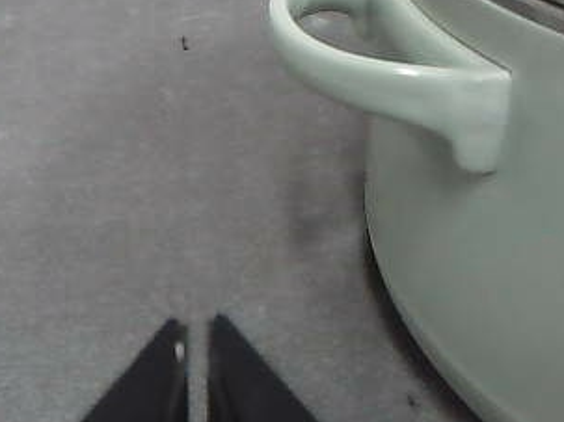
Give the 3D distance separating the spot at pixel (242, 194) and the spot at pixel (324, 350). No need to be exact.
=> 9 cm.
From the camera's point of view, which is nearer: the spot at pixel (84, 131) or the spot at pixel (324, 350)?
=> The spot at pixel (324, 350).
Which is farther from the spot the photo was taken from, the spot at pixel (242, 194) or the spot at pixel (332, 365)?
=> The spot at pixel (242, 194).
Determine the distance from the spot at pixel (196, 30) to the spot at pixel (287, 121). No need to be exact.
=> 12 cm.
